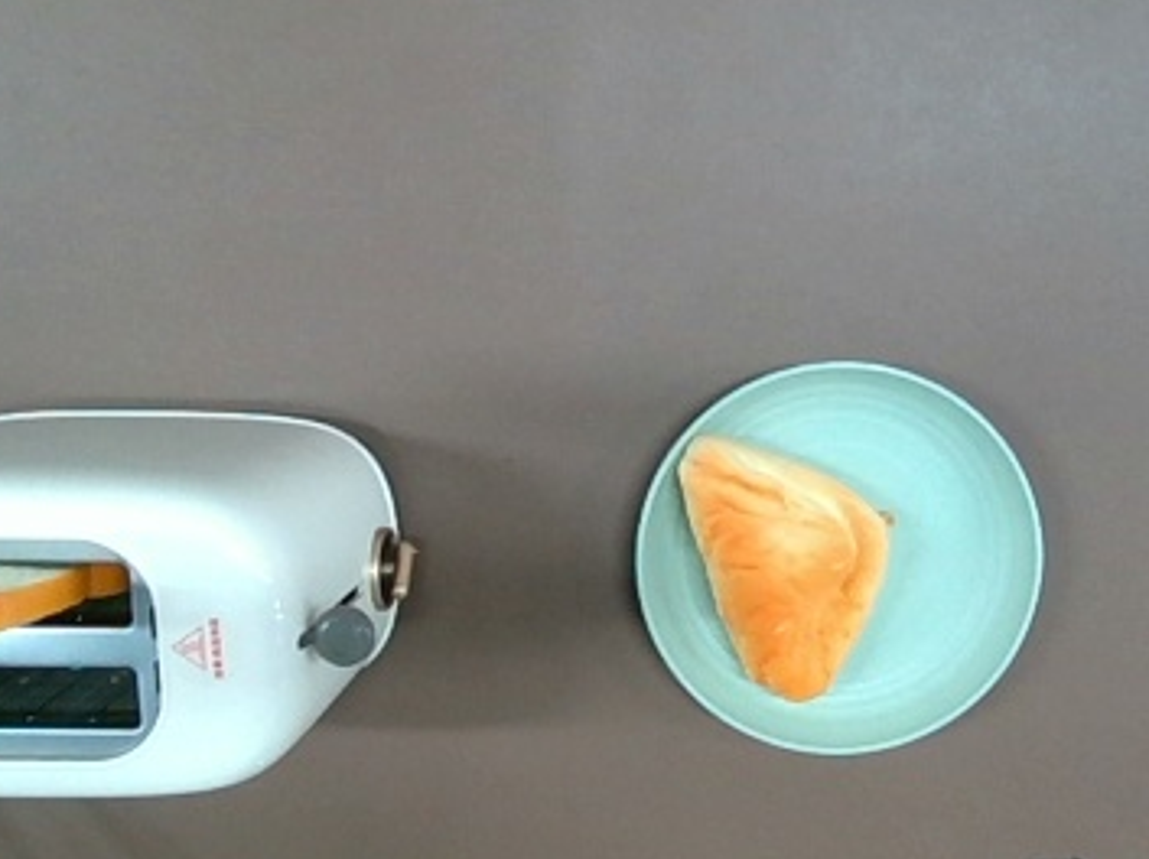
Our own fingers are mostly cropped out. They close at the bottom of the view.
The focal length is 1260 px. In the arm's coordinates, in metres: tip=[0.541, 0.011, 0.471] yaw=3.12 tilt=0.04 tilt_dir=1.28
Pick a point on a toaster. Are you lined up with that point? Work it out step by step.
Toaster: at (245, 528)
Where the gripper would land: (741, 377)
Offset right in the picture ≈ -0.188 m
Offset up in the picture ≈ -0.036 m
Picture right, in the arm's axes = (cos(yaw), sin(yaw)) = (cos(3.12), sin(3.12)) = (-1.000, 0.022)
Picture up, in the arm's axes = (-sin(yaw), cos(yaw)) = (-0.022, -1.000)
Move = offset right × picture right + offset up × picture up = -0.188 × (-1.000, 0.022) + (-0.036) × (-0.022, -1.000) = (0.189, 0.032) m
Target = tip + move = (0.541, 0.011) + (0.189, 0.032) = (0.730, 0.043) m
Length of the move = √(0.189² + 0.032²) = 0.192 m
Lined up (within 0.02 m)? 0.192 ≥ 0.02, so no
